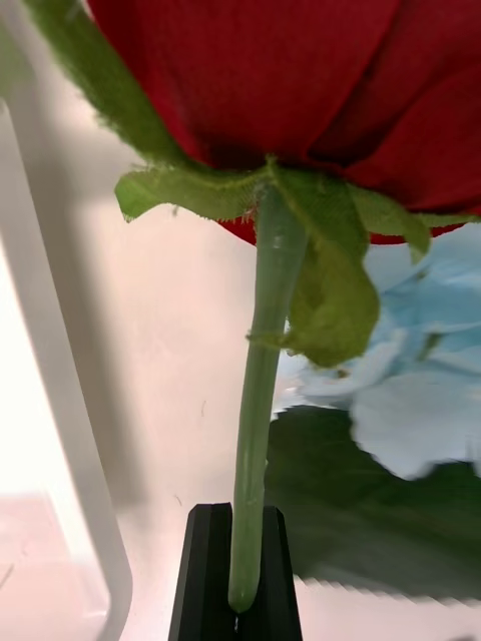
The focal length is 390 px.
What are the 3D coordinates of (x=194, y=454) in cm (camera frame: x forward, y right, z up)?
(20.1, -2.2, -6.8)

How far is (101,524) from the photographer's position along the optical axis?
7.05 inches

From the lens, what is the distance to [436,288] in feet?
0.51

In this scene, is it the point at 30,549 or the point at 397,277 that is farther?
the point at 30,549

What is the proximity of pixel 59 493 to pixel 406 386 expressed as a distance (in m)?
0.15

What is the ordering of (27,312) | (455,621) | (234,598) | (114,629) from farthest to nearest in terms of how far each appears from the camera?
1. (455,621)
2. (114,629)
3. (27,312)
4. (234,598)

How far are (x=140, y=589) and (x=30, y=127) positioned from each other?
251 mm

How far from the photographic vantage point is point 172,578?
0.23m

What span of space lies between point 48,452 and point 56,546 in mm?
90

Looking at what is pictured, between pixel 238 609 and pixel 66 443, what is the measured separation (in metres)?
0.11

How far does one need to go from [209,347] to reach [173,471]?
0.07 metres

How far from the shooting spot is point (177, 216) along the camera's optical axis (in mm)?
164

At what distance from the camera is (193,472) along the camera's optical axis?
0.670ft

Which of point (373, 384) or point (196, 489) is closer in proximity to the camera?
point (373, 384)

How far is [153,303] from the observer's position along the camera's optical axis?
0.578 ft

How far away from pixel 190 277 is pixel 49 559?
172 millimetres

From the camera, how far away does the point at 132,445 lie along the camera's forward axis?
0.655 ft

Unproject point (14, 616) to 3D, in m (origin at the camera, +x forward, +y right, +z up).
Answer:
(0.184, -0.106, -0.140)

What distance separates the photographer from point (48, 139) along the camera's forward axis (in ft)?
0.51

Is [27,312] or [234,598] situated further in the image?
[27,312]

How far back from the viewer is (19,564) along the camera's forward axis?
0.21 metres

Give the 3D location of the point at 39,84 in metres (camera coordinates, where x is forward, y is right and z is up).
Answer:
(0.150, -0.076, 0.091)

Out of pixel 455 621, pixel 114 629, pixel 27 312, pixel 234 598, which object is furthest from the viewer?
pixel 455 621
